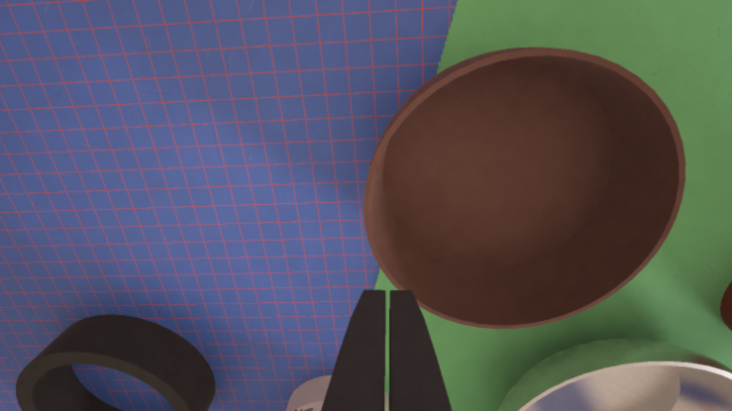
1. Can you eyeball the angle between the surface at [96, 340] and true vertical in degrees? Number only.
0
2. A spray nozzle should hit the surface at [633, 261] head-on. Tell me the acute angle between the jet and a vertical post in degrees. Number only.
89
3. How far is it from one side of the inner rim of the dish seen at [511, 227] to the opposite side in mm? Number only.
97
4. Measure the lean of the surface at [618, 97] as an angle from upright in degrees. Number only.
8
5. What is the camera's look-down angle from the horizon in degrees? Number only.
62
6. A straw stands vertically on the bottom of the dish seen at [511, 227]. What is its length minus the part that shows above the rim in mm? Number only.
30
